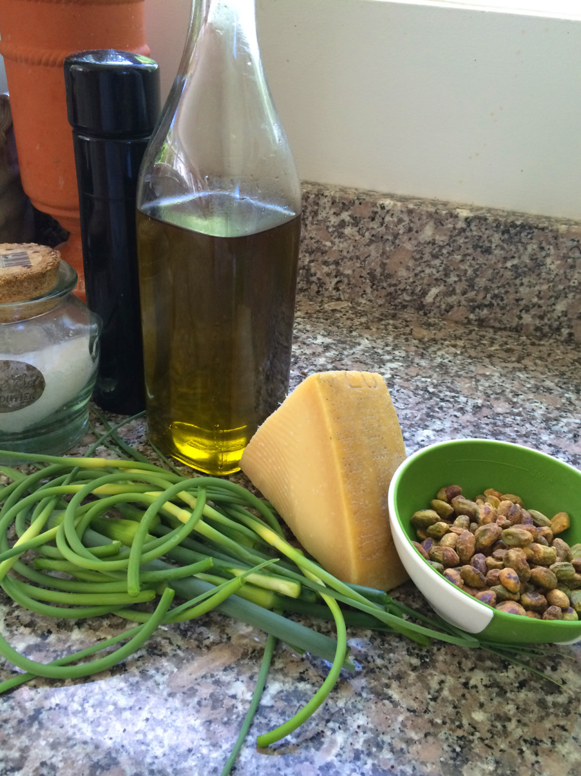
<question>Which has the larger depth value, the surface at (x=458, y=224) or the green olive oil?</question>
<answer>the surface at (x=458, y=224)</answer>
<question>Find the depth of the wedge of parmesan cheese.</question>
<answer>47.4 centimeters</answer>
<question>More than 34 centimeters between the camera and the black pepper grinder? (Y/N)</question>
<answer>Y</answer>
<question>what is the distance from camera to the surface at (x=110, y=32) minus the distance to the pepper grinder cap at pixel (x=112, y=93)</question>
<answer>8.2 centimeters</answer>
